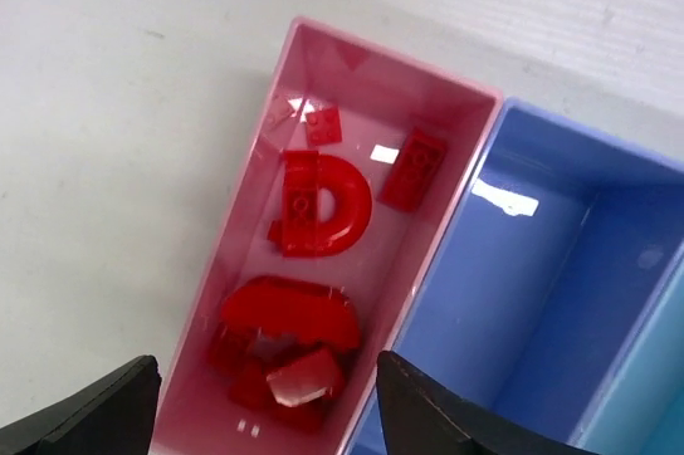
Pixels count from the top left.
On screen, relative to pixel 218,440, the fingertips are higher.
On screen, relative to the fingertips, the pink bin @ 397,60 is higher.
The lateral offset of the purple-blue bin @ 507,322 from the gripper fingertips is 113 millimetres right.
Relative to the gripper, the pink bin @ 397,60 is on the right.
